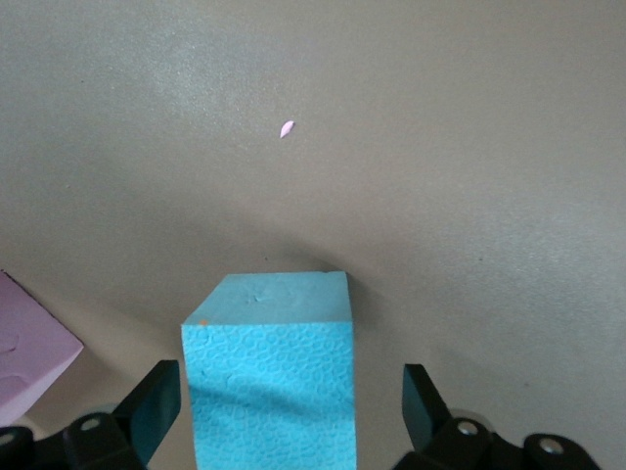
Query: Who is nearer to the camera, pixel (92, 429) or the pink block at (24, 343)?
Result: Pixel (92, 429)
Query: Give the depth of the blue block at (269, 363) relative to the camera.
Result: About 13.0 cm
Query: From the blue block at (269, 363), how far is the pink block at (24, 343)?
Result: About 13.0 cm
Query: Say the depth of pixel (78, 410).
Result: About 20.9 cm
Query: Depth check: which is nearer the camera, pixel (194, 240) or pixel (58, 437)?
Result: Pixel (58, 437)
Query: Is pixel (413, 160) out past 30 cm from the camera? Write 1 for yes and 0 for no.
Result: 0
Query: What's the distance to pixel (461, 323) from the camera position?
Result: About 18.8 cm
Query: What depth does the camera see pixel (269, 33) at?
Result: About 16.9 cm
